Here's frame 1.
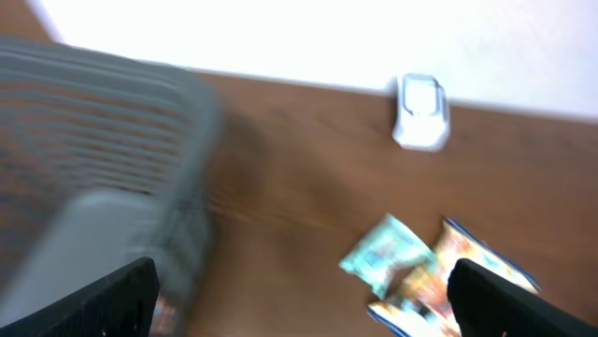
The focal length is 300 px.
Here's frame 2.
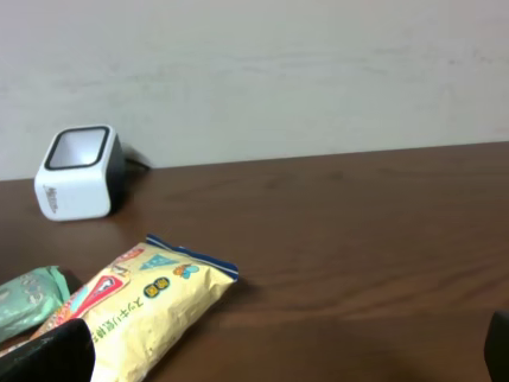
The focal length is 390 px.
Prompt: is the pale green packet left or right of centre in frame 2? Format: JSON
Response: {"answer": "left"}

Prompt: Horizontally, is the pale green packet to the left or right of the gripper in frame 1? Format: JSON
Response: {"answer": "right"}

